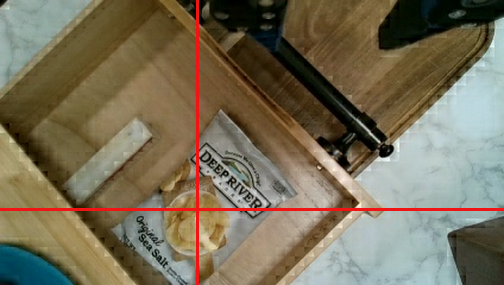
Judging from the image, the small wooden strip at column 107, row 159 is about 116 millimeters long.
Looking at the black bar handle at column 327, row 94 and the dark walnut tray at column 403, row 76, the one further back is the dark walnut tray.
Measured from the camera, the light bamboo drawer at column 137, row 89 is 465 millimeters away.
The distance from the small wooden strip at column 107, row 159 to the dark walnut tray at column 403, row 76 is 365 millimeters.
